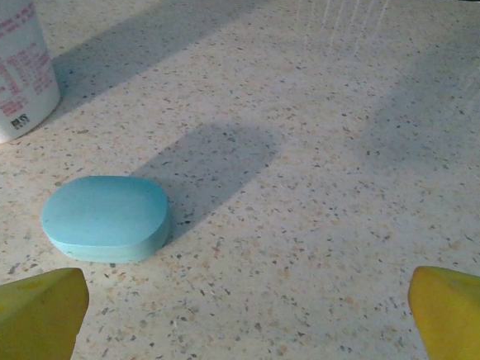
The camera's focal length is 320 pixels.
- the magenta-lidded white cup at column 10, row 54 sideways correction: 0.132 m left
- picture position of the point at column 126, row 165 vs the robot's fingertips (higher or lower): higher
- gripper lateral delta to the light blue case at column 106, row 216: 0.065 m left
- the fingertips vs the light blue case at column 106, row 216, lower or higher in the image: lower
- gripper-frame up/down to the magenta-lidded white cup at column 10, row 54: 0.048 m up
